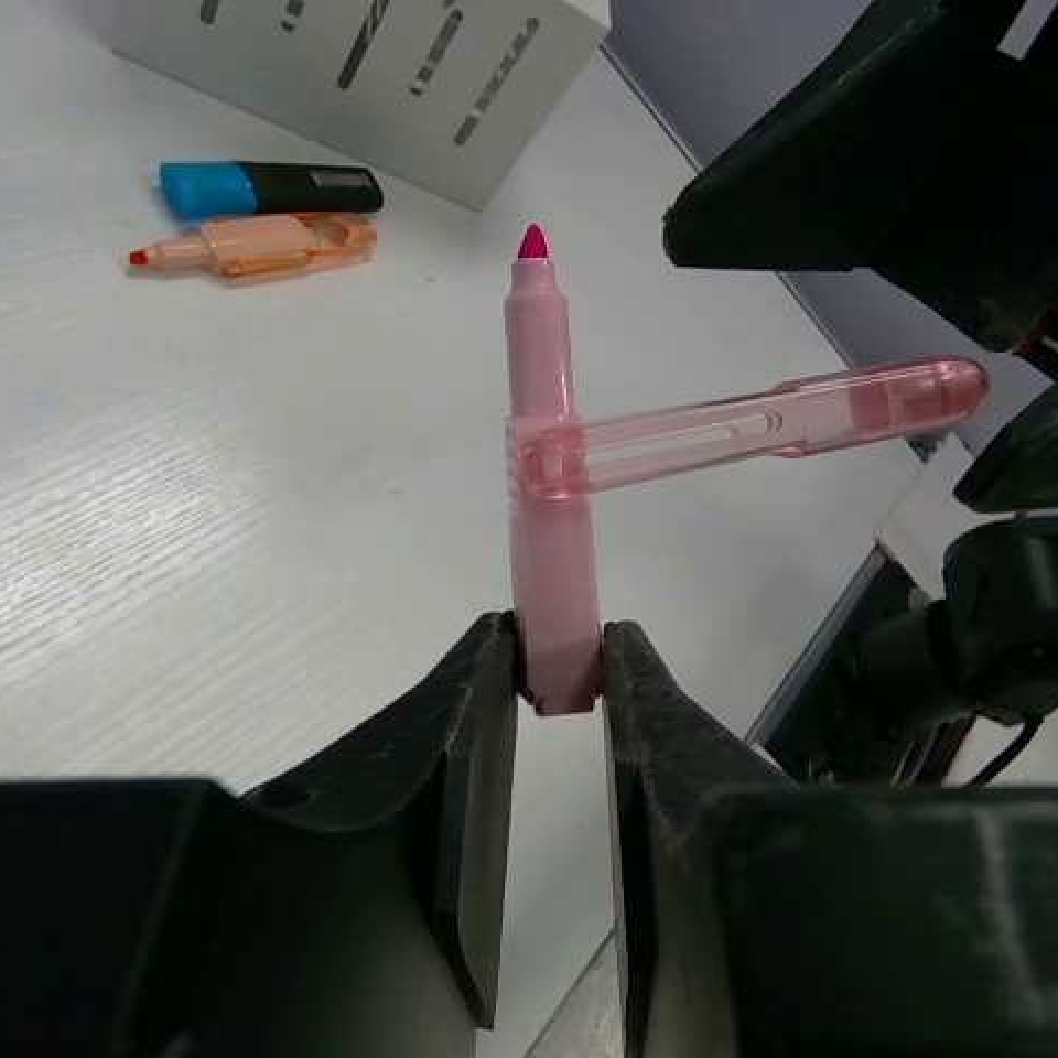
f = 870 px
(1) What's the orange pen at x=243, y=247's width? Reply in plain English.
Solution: Measured across, the orange pen at x=243, y=247 comes to 0.027 m.
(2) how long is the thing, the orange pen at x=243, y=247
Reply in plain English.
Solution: The real-world length of the orange pen at x=243, y=247 comes to approximately 0.114 m.
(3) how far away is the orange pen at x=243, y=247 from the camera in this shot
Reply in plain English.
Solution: The camera sees the orange pen at x=243, y=247 at a depth of 0.365 m.
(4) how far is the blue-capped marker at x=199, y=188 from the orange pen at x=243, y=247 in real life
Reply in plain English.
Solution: In the real scene, the orange pen at x=243, y=247 and the blue-capped marker at x=199, y=188 are separated by 0.030 m, point to point.
